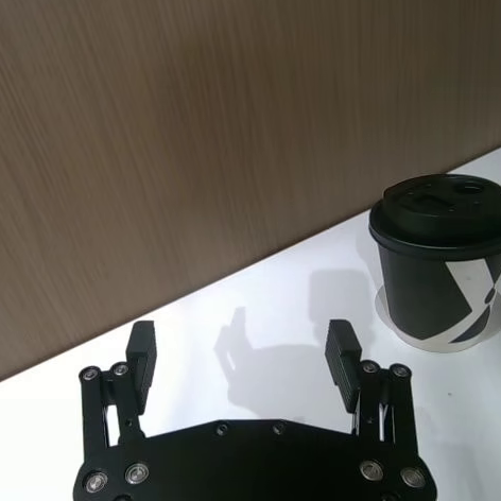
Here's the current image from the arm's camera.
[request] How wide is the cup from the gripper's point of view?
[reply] approximately 8 cm
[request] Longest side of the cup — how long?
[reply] approximately 12 cm
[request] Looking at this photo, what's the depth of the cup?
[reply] approximately 23 cm
